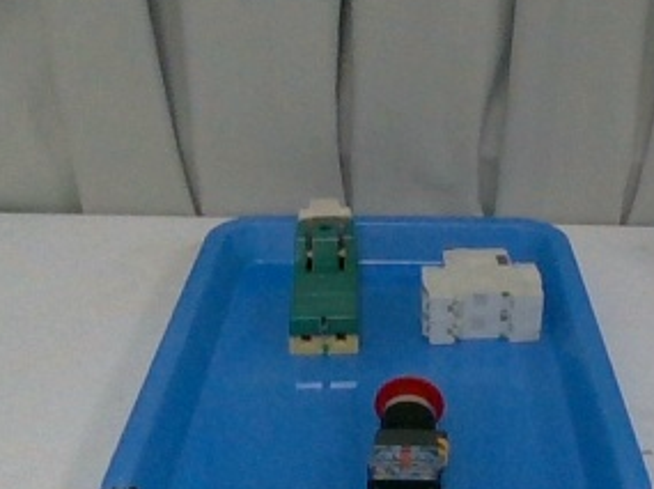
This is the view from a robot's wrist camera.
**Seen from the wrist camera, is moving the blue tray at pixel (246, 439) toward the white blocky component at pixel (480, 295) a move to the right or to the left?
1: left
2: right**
2: right

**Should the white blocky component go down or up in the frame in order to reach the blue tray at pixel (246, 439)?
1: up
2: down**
2: down

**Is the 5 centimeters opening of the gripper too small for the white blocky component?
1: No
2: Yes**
2: Yes

